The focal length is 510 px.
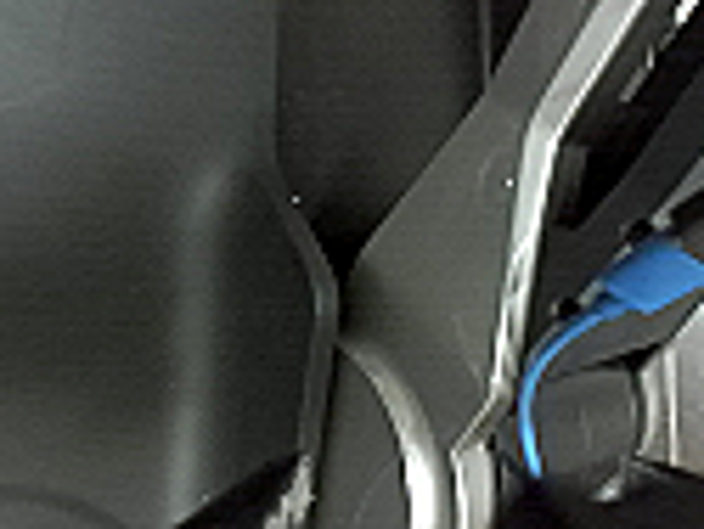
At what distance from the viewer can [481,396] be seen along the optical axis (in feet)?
0.509

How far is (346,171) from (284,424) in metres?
0.137

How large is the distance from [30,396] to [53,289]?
0.035 metres

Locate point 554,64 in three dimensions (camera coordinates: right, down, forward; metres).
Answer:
(0.061, -0.061, 0.153)

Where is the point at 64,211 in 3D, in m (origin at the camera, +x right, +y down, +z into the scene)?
(-0.091, -0.017, 0.162)

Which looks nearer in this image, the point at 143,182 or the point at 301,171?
the point at 143,182

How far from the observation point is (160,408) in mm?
187

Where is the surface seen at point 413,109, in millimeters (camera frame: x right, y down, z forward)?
(36, -90, 297)

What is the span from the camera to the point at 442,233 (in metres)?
0.171

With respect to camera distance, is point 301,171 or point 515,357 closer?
point 515,357

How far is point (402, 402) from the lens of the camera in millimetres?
169

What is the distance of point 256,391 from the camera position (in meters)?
0.187

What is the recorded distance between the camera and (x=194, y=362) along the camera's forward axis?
190 millimetres

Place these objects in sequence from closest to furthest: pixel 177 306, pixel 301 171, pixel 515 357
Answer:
pixel 515 357
pixel 177 306
pixel 301 171

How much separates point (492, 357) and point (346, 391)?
0.188 ft

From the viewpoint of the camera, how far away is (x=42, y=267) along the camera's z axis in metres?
0.160

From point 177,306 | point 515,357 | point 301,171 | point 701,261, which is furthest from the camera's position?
point 301,171

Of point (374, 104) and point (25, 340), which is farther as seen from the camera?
point (374, 104)

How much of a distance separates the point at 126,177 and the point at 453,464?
0.144 metres

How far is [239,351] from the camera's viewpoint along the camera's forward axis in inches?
7.42

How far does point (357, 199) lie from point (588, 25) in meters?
0.146

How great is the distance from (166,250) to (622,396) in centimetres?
21.4

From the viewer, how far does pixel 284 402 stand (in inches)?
7.21
